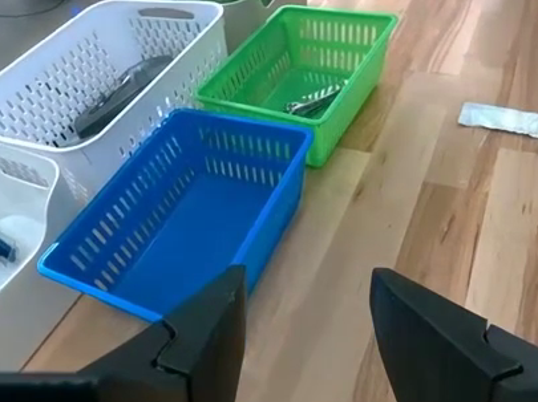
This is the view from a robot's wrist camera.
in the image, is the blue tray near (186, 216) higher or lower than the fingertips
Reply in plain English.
In the image, the blue tray near (186, 216) appears higher than the fingertips.
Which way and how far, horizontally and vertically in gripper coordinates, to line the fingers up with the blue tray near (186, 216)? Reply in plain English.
To line the gripper up with the blue tray near (186, 216) in its own frame, it should move 7.3 centimetres left and 5.2 centimetres down.
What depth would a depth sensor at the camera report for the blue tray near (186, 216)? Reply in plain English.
The blue tray sits 31.9 centimetres from the camera.
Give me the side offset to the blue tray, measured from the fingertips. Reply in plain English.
The side-to-side move that centers the gripper on the blue tray is 7.3 centimetres left.
